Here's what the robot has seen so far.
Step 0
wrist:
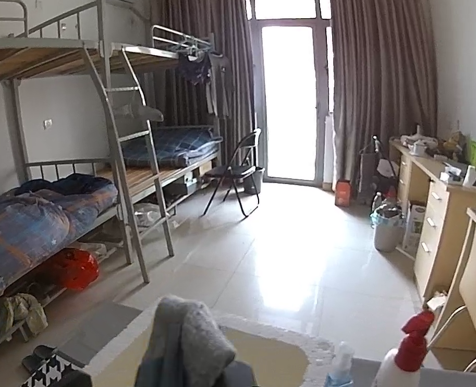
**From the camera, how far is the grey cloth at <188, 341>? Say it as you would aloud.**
nine centimetres

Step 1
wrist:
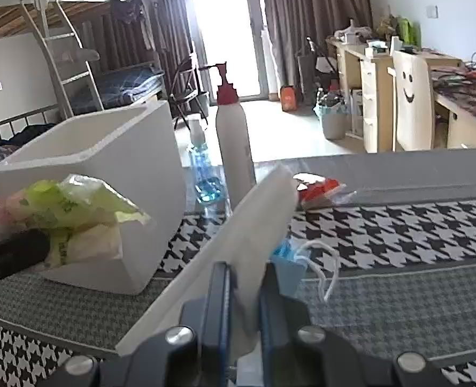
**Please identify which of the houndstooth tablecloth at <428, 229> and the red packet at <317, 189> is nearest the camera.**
the houndstooth tablecloth

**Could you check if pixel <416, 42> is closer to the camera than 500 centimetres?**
yes

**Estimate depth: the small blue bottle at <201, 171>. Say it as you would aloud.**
forty-six centimetres

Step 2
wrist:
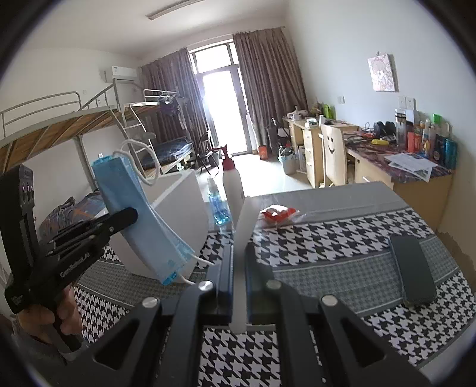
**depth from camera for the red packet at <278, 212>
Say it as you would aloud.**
forty-one centimetres

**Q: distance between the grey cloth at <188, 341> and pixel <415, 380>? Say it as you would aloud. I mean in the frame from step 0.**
twenty-four centimetres

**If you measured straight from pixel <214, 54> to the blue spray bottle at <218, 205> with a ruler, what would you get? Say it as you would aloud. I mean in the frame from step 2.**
four hundred five centimetres

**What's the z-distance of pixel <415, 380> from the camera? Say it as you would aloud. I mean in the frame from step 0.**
twenty-one centimetres

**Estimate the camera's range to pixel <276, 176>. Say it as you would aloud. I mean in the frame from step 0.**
three hundred ninety-six centimetres

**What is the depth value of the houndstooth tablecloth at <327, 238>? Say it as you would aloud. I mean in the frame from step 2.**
thirty-four centimetres

